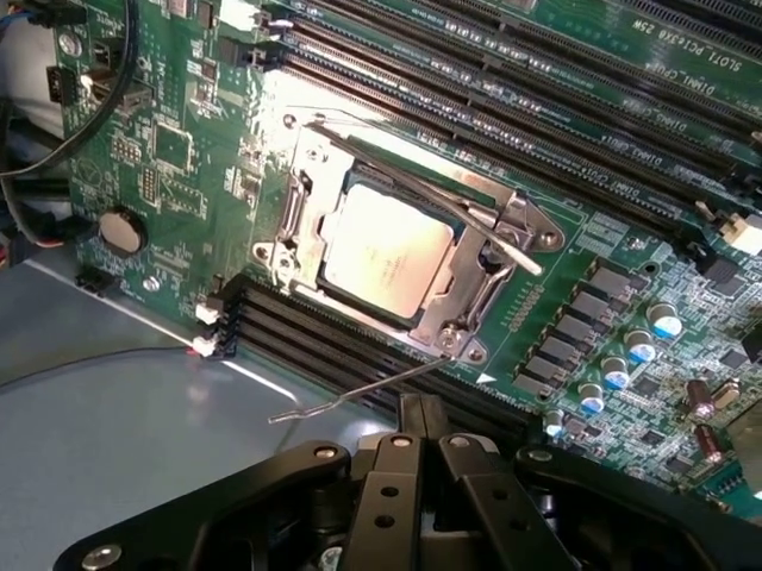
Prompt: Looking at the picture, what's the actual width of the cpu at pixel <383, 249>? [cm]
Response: It measures about 3.8 centimetres.

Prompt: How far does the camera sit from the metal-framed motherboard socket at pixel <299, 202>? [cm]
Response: 16.5 centimetres, roughly.

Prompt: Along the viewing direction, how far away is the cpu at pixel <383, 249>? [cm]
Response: 16.1 centimetres.

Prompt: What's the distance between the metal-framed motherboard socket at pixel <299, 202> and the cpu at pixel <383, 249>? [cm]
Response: Roughly 3.4 centimetres in a straight line.

